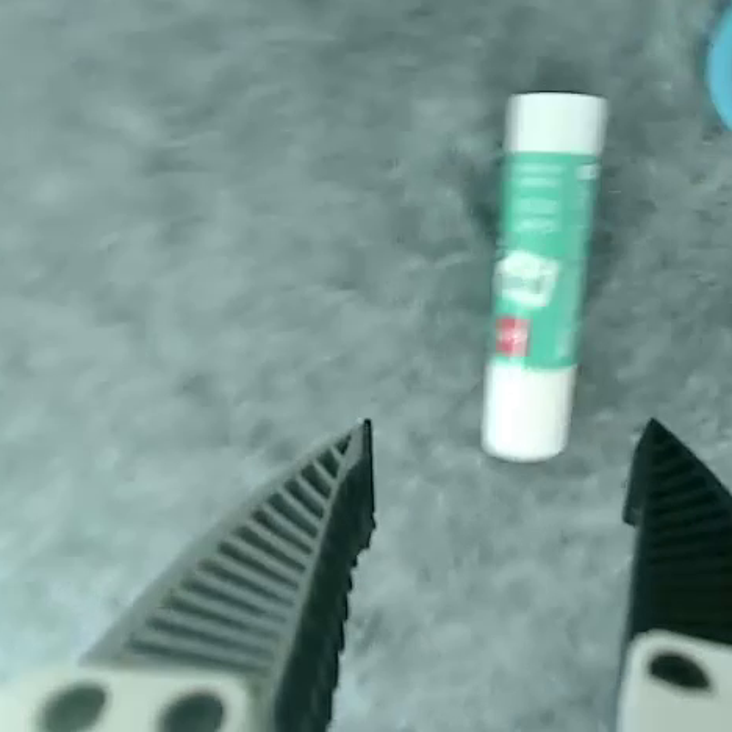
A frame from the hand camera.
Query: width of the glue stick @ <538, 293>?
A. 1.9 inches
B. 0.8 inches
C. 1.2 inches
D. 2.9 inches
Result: B. 0.8 inches
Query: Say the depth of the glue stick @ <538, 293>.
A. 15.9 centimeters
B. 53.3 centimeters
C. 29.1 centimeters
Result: A. 15.9 centimeters
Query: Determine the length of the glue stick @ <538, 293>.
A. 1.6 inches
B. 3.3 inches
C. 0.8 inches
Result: B. 3.3 inches
